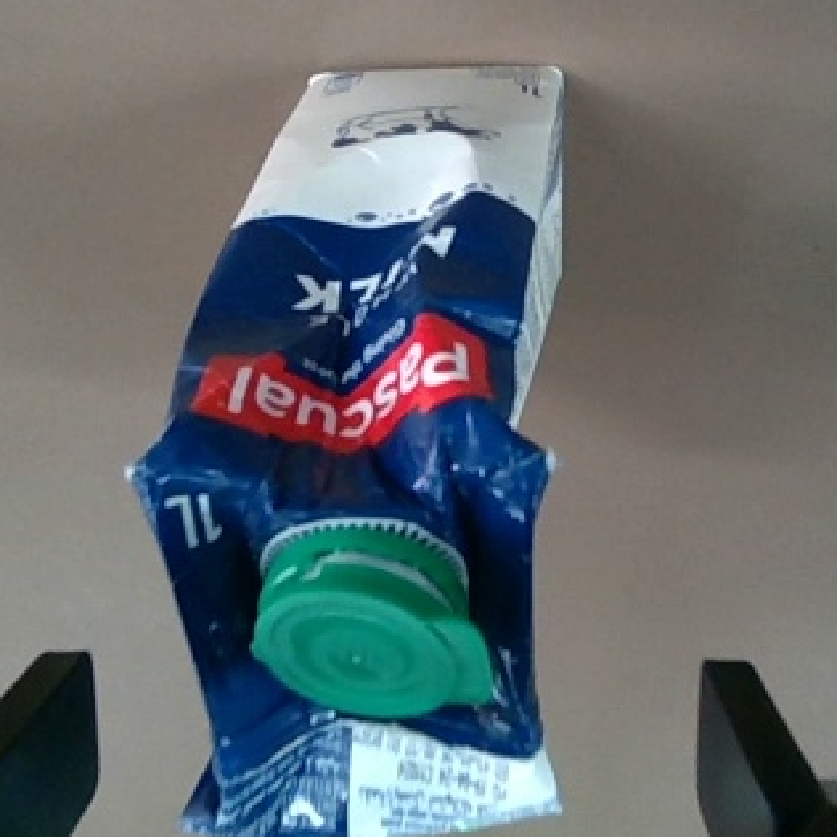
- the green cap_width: 0.03m.
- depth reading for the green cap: 0.14m.
